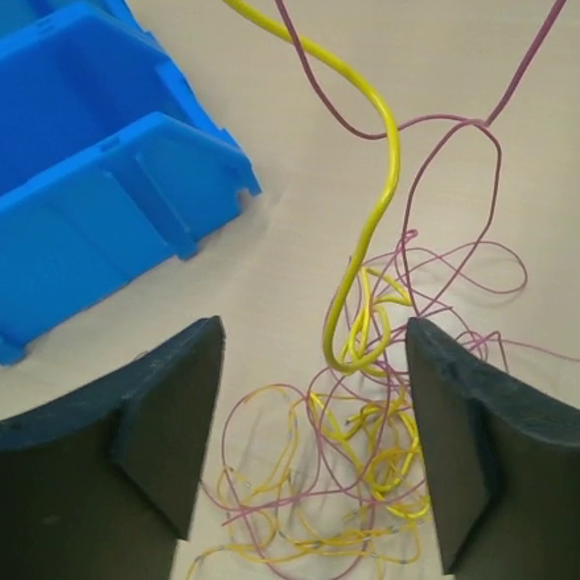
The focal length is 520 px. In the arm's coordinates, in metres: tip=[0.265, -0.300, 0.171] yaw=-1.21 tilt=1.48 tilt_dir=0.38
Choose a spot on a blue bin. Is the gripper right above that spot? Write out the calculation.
Blue bin: at (70, 164)
Spot straight below the gripper: (378, 459)
Gap right in the picture ≈ -0.142 m
Gap up in the picture ≈ 0.130 m
Picture right, in the arm's axes = (cos(yaw), sin(yaw)) = (cos(-1.21), sin(-1.21)) = (0.353, -0.936)
Picture up, in the arm's axes = (-sin(yaw), cos(yaw)) = (0.936, 0.353)
Move = gap right × picture right + gap up × picture up = -0.142 × (0.353, -0.936) + 0.130 × (0.936, 0.353) = (0.072, 0.179) m
Goal = tip + move = (0.265, -0.300) + (0.072, 0.179) = (0.337, -0.121) m
Distance to move = √(0.072² + 0.179²) = 0.193 m
Lined up (within 0.02 m)? 0.193 ≥ 0.02, so no
